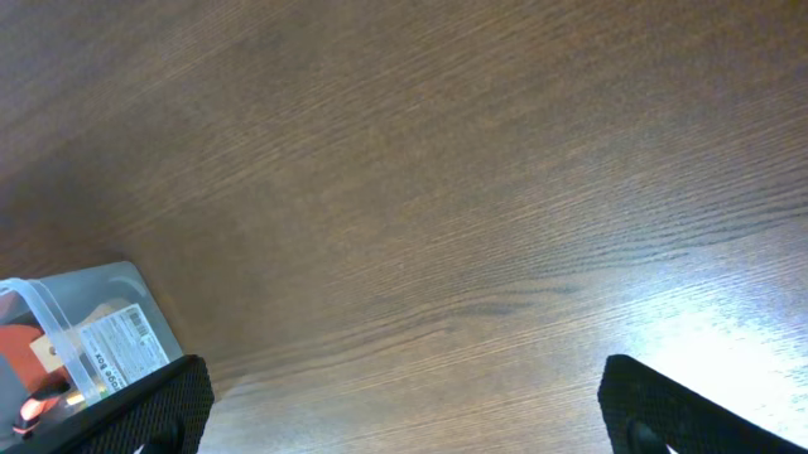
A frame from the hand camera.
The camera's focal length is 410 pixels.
Input: Where's the printed label at [124, 351] relative to the claw, left or right?
A) left
B) right
Output: A)
